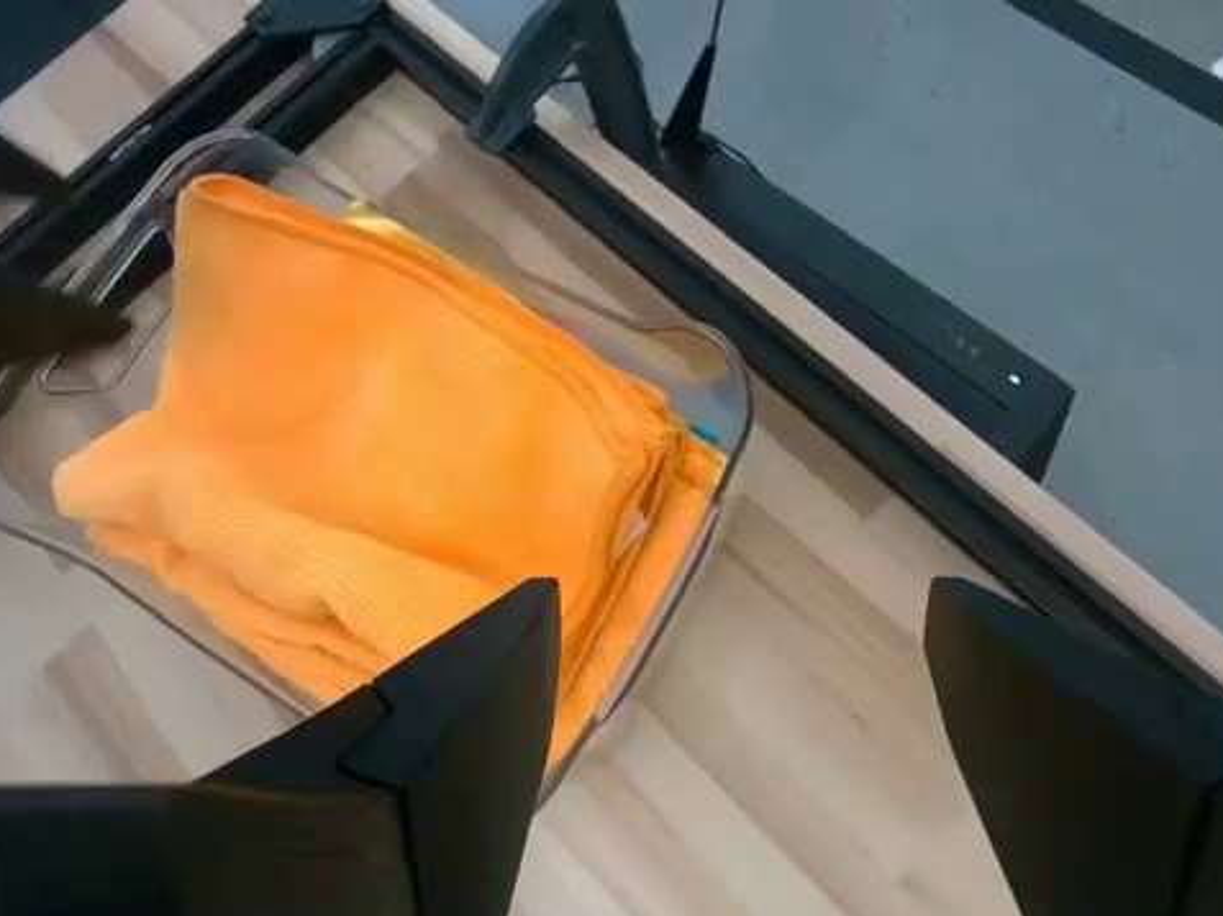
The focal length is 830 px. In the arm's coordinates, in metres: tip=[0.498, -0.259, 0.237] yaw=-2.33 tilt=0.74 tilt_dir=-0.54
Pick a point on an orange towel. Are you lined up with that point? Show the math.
Orange towel: pixel (391, 452)
Where the gripper would land if lowered vertically: (827, 722)
Offset right in the image ≈ -0.147 m
Offset up in the image ≈ 0.088 m
Image right, in the arm's axes = (cos(yaw), sin(yaw)) = (cos(-2.33), sin(-2.33)) = (-0.688, -0.725)
Image up, in the arm's axes = (-sin(yaw), cos(yaw)) = (0.725, -0.688)
Move = offset right · image right + offset up · image up = -0.147 · (-0.688, -0.725) + 0.088 · (0.725, -0.688) = (0.165, 0.046) m
Target = tip + move = (0.498, -0.259) + (0.165, 0.046) = (0.663, -0.213) m
Distance to move = √(0.165² + 0.046²) = 0.171 m
Lined up (within 0.02 m)? 0.171 ≥ 0.02, so no
